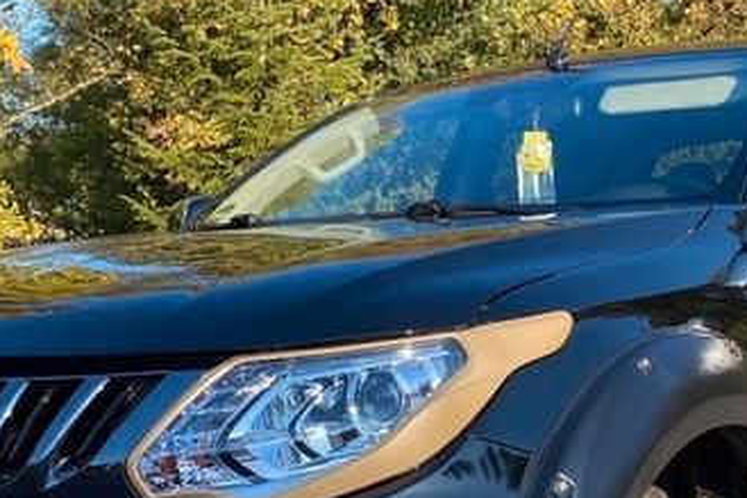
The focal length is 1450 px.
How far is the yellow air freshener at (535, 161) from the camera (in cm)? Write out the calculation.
Opposite edges: (533, 127), (536, 205)
True size ≈ 18.4 cm
Apparent size = sqrt((536 - 533)^2 + (205 - 127)^2) = 78 px
Distance = focal length * true size / apparent size = 1450 * 18.4 / 78 = 342.1 cm
